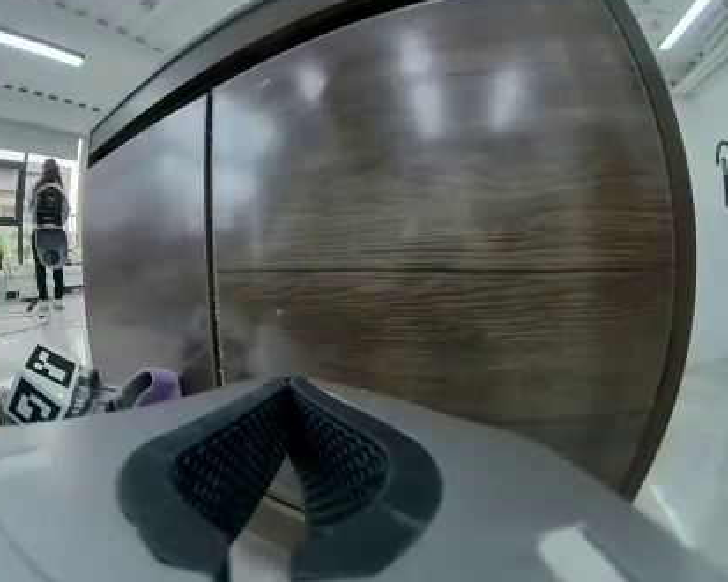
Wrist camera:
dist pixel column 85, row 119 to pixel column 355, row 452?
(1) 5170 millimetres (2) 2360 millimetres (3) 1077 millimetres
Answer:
1
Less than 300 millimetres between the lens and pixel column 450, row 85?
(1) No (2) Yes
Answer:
2
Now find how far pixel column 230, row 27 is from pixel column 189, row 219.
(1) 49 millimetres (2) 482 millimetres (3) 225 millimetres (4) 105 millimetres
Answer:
3
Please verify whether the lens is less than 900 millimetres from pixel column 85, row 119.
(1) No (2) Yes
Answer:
1
